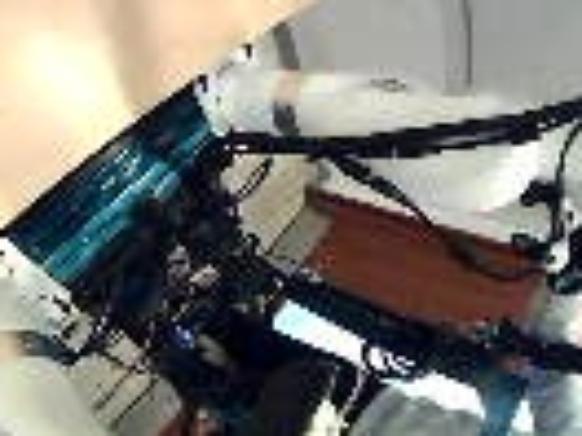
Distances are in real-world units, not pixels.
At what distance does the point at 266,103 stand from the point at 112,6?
0.23 meters

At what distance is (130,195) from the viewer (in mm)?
440

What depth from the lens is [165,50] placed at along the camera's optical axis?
35.4 cm

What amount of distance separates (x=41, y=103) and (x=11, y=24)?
0.09 m

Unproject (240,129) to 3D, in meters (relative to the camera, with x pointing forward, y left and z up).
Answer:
(0.496, 0.078, 0.133)

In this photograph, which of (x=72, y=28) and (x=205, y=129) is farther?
(x=205, y=129)

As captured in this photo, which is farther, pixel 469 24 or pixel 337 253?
pixel 337 253

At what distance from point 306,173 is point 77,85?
5.427 ft

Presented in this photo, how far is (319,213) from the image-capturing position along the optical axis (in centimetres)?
194.2

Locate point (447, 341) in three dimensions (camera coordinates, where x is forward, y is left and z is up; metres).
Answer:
(0.610, -0.297, -0.246)

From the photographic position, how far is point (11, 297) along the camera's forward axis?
11.73 inches

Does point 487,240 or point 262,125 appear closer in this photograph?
point 262,125

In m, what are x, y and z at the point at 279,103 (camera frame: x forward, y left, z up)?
(0.415, 0.013, 0.147)

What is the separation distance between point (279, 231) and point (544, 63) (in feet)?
4.86

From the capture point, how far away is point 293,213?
1.94 m

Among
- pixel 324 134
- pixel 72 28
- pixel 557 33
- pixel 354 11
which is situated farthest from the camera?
pixel 354 11

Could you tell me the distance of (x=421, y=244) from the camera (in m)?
1.59

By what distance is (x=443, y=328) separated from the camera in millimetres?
647

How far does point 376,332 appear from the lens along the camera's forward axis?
0.76 metres

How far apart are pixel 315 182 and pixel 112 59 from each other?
1681 millimetres

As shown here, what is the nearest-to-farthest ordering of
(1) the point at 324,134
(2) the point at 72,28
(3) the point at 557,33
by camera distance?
(2) the point at 72,28 < (1) the point at 324,134 < (3) the point at 557,33

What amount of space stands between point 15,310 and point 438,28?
1.28 metres

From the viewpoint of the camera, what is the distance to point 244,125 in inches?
19.00
